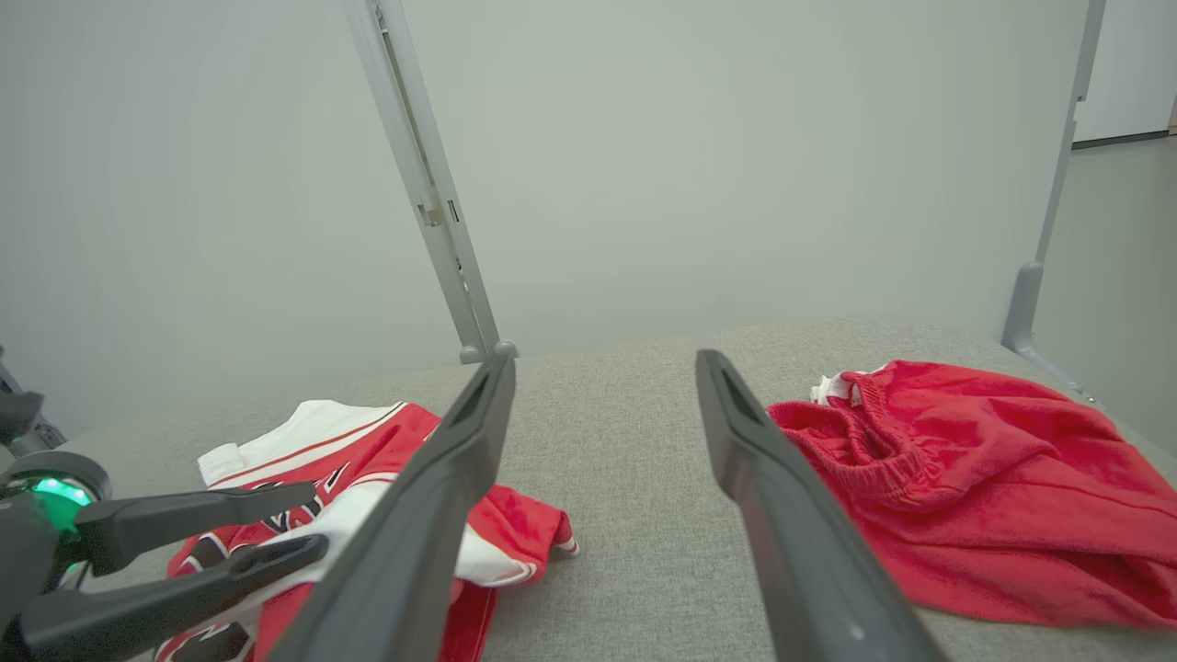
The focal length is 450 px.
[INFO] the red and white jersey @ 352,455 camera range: 0.341 m
